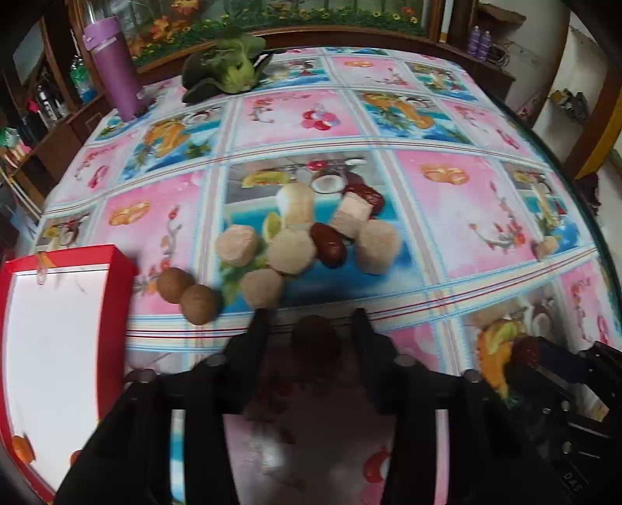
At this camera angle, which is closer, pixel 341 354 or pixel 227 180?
pixel 341 354

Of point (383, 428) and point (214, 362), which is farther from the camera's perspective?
point (383, 428)

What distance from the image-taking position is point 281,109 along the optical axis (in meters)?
0.234

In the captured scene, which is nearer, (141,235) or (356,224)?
(356,224)

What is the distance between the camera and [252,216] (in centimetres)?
16.1

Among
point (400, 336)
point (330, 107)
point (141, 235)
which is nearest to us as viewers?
point (400, 336)

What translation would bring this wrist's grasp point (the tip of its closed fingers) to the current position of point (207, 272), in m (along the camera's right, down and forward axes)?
(-0.064, -0.024, 0.011)

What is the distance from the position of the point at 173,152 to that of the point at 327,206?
17.8cm

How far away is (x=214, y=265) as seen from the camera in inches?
5.66

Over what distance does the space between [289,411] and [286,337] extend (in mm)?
40

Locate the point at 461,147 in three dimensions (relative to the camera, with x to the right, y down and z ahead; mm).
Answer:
(168, -119, 204)

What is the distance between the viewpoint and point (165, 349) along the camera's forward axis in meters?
0.117

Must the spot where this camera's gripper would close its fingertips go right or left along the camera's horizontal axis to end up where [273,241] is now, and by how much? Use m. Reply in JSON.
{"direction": "left", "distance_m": 0.019}

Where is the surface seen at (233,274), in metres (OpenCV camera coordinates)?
(-0.045, 0.011, 0.141)

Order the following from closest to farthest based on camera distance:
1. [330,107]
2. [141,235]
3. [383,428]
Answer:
[383,428] → [141,235] → [330,107]

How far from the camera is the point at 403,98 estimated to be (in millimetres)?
255

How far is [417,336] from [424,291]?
29mm

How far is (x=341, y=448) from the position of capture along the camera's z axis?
9.1cm

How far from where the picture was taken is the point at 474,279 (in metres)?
0.134

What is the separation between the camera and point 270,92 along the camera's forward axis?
0.858 feet

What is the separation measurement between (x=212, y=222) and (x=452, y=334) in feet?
0.573

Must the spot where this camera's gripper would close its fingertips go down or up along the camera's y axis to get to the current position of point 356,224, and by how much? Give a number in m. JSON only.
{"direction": "up", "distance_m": 0.052}

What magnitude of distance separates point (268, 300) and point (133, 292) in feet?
0.340

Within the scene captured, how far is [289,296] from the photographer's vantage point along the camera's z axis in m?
0.133

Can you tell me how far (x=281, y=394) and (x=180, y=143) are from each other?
0.254m

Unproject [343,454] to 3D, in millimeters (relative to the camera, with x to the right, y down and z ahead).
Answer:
(18, 101, 90)

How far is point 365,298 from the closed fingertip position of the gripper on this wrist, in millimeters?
34
